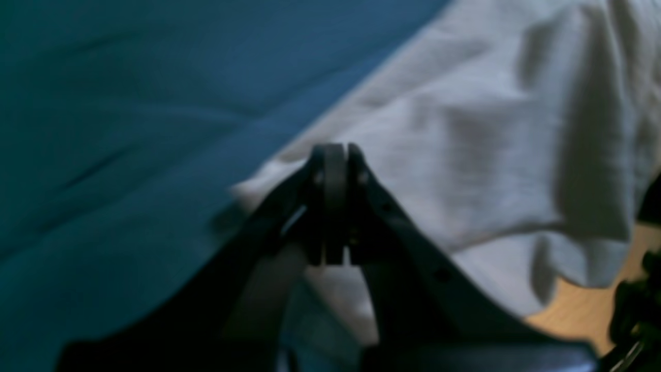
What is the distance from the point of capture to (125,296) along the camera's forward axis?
0.125m

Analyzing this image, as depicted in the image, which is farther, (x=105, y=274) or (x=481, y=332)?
(x=105, y=274)

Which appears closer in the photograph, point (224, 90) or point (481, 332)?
point (481, 332)

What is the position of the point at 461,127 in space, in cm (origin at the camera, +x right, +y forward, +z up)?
(6.6, 14.7, 3.2)

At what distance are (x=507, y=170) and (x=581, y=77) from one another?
71mm

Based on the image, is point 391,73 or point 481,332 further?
point 391,73

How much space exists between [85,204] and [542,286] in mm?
243

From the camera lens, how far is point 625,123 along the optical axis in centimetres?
16.1

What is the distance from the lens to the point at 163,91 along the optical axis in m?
0.121

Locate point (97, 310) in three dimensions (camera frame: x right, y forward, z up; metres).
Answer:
(-0.106, 0.123, -0.054)

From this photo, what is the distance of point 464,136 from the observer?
0.486ft

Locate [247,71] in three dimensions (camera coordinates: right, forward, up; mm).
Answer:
(-40, 128, 54)

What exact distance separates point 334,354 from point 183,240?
0.097 m

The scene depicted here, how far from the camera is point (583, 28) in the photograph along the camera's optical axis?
15.7 centimetres

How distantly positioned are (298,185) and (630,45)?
21.4cm

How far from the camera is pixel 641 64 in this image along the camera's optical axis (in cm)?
16.2

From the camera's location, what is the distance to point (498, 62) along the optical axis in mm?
152

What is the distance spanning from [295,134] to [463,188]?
0.310ft

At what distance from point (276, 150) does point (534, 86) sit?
0.481 ft

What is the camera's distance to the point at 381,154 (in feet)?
0.466

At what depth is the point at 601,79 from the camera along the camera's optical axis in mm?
158
